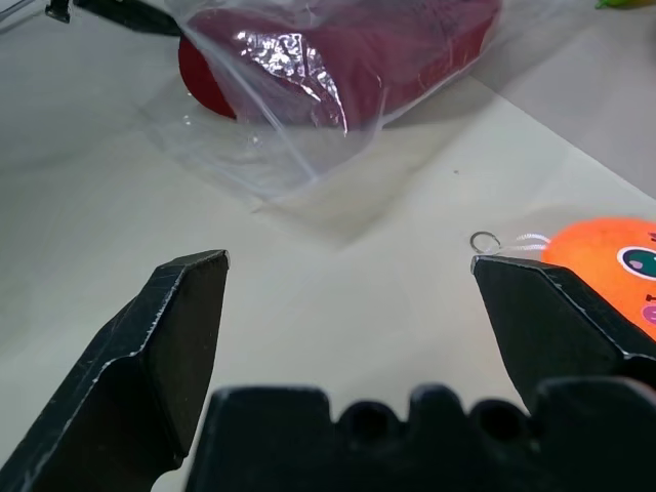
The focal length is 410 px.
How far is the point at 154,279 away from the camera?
0.237ft

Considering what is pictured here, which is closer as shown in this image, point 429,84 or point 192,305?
point 192,305

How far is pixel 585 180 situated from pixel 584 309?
8.51 inches

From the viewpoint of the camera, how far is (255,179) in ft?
0.814

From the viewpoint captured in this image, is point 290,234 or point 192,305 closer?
point 192,305

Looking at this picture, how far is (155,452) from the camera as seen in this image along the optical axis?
64 millimetres

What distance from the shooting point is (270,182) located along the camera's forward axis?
246 millimetres

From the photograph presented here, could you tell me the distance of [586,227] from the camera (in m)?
0.182

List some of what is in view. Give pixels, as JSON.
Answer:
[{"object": "cap", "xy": [349, 51]}]

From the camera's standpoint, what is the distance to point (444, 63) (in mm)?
276

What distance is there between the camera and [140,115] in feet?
0.965

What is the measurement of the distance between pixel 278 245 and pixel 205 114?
0.131 m

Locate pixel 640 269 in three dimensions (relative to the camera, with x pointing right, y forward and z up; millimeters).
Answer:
(126, 159, -10)

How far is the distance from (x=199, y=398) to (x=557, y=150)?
0.270m

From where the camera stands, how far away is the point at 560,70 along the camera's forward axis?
31.9 cm

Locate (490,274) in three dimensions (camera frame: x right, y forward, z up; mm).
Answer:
(40, 96, -7)

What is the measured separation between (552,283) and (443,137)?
21.3 centimetres

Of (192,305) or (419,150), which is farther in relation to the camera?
(419,150)
